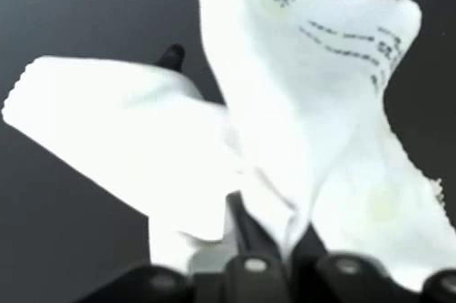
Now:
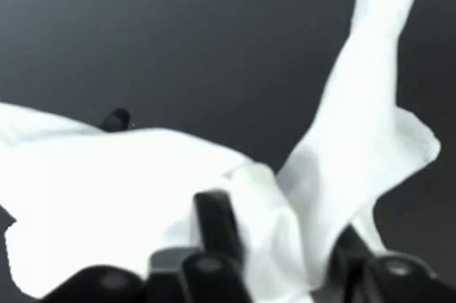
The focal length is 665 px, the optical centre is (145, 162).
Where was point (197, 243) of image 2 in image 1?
moved
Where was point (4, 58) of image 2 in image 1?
[31, 24]
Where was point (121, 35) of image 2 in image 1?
out of view
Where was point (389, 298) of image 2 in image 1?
on the gripper
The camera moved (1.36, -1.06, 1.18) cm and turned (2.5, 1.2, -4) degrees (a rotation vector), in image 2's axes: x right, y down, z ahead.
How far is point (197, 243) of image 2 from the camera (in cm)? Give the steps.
Same point in image 1: it moved, so can't triangulate
Depth by eye: about 15.0 cm
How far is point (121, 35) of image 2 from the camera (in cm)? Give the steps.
Same point in image 1: out of view, so can't triangulate
Depth by eye: about 41.5 cm
